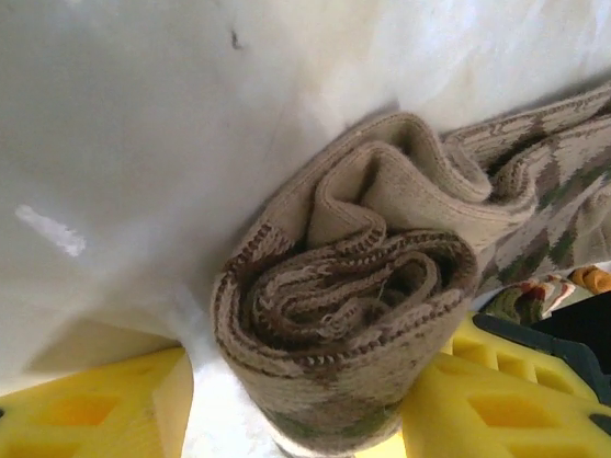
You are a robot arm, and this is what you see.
Cam view up-or-down from the gripper axis for the brown-and-tan argyle knitted sock at (363, 272): up
TCP lateral offset to the brown-and-tan argyle knitted sock at (363, 272): right by 1.2cm
